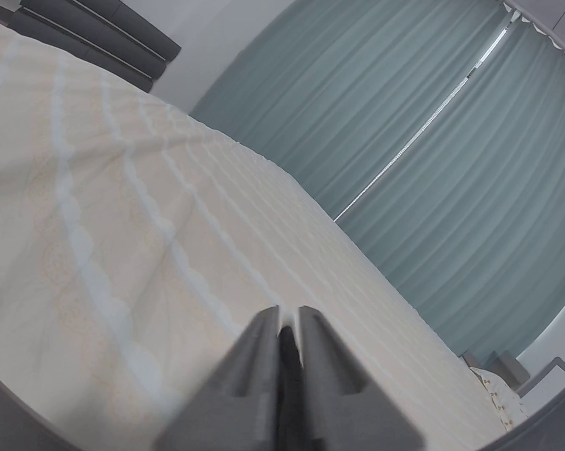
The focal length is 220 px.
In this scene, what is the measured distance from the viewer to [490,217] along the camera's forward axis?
1.027 m

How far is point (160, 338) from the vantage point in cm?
11.0

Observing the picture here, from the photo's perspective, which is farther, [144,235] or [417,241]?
[417,241]

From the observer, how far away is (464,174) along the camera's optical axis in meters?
1.076

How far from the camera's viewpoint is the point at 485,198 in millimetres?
1034

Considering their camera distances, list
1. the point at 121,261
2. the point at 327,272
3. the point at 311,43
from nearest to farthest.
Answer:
the point at 121,261 < the point at 327,272 < the point at 311,43

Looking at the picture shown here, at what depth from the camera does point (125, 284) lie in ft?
0.377

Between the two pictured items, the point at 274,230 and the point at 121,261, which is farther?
the point at 274,230

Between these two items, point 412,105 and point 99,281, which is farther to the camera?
point 412,105

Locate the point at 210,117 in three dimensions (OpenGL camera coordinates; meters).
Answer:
(-0.644, 0.943, -1.750)

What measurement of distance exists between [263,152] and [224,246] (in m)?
1.452

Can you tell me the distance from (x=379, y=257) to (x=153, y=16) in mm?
2437

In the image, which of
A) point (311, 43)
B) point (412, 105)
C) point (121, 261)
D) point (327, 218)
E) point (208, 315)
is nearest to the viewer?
point (121, 261)

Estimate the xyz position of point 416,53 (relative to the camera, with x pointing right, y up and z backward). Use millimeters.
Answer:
(957, 1191, -1107)

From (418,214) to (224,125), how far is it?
5.297 ft

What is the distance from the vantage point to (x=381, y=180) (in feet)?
4.185

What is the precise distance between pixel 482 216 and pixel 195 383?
1.581 m

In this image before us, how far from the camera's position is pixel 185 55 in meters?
1.356

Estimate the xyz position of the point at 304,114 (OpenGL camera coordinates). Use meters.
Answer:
(0.154, 0.790, -1.442)

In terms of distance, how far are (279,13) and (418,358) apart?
97.79 inches

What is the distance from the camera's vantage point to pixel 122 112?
0.236 metres

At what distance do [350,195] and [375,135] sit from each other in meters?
0.432

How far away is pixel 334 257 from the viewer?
1.791 feet
